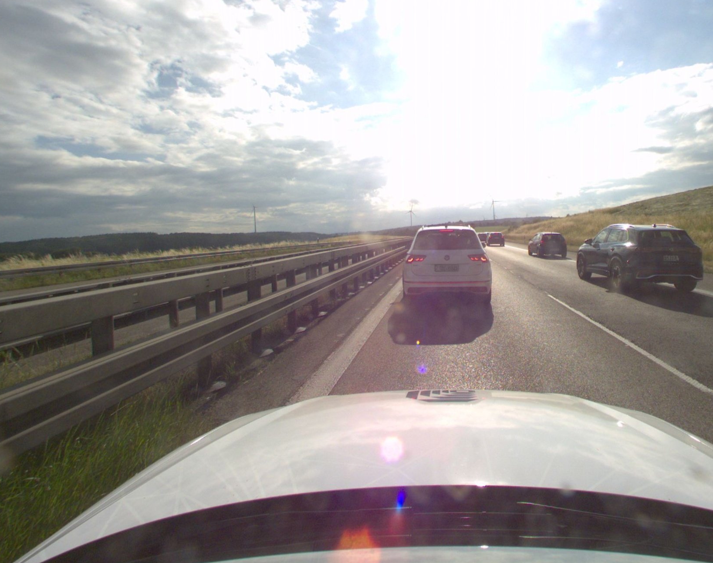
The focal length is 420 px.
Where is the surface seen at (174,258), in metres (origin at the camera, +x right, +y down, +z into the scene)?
(-10.49, -1.51, 27.87)

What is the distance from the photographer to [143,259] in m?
25.3

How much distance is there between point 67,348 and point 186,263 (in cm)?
2674

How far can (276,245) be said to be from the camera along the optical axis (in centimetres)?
4504

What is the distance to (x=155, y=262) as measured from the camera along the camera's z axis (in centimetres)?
2640

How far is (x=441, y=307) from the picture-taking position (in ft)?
26.8

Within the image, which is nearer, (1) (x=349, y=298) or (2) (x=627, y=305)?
(2) (x=627, y=305)

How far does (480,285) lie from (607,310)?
2350 mm

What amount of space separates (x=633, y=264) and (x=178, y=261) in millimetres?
25774

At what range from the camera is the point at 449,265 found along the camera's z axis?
787 cm

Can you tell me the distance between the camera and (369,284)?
1375 centimetres

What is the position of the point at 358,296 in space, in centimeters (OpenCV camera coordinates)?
(15, 35, 1059)

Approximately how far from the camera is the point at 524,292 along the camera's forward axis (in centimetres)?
969

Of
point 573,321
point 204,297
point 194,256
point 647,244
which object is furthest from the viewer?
point 194,256

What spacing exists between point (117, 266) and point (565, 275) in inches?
845

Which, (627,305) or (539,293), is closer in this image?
(627,305)

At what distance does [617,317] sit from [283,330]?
5.70 metres

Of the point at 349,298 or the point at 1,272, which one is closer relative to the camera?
the point at 349,298

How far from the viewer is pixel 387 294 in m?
10.5

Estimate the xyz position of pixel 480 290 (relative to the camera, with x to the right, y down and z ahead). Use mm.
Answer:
(2368, 176, 7757)

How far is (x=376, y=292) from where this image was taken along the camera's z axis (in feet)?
35.7

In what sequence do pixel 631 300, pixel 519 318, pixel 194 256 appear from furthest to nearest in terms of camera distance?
pixel 194 256
pixel 631 300
pixel 519 318

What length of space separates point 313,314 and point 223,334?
4293 millimetres
